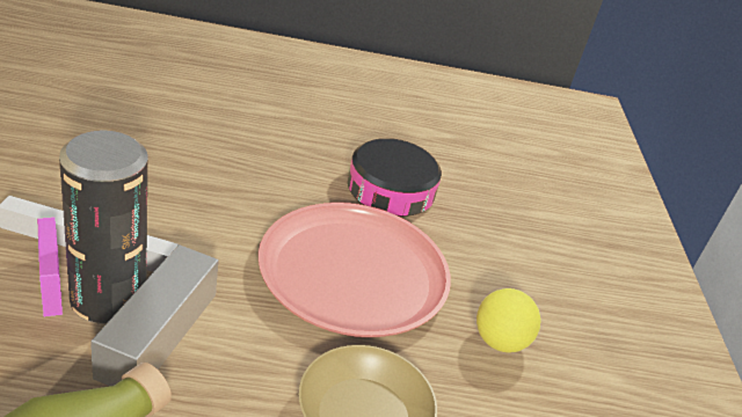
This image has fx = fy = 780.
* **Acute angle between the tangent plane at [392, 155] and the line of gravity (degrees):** 90
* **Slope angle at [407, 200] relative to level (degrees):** 90
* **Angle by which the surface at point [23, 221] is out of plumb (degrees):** 1
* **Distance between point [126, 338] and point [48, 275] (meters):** 0.079
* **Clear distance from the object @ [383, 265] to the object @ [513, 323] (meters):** 0.027
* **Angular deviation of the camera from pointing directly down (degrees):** 53
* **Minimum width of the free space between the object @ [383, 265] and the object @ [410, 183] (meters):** 0.010
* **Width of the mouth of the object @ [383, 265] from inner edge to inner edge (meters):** 0.150
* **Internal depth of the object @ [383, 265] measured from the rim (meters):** 0.011
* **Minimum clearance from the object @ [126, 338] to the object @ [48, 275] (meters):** 0.051
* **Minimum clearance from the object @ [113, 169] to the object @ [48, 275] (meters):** 0.005
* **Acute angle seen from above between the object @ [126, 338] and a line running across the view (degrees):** 71
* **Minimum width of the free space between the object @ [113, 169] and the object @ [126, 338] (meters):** 0.005
